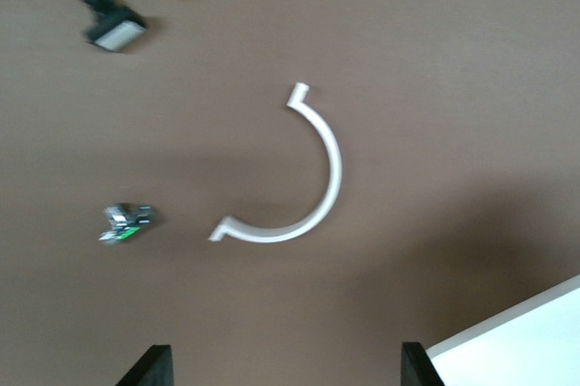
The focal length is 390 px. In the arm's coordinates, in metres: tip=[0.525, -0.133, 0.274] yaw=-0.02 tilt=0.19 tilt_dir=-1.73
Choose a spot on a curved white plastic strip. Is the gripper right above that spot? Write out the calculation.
Curved white plastic strip: at (232, 226)
Where the gripper would land: (310, 194)
Offset right in the image ≈ -0.087 m
Offset up in the image ≈ -0.033 m
Image right, in the arm's axes = (cos(yaw), sin(yaw)) = (cos(-0.02), sin(-0.02)) = (1.000, -0.020)
Image up, in the arm's axes = (-sin(yaw), cos(yaw)) = (0.020, 1.000)
Move = offset right × image right + offset up × image up = -0.087 × (1.000, -0.020) + (-0.033) × (0.020, 1.000) = (-0.088, -0.031) m
Target = tip + move = (0.525, -0.133) + (-0.088, -0.031) = (0.437, -0.164) m
Length of the move = √((-0.088)² + (-0.031)²) = 0.093 m
Lined up (within 0.02 m)? 0.093 ≥ 0.02, so no
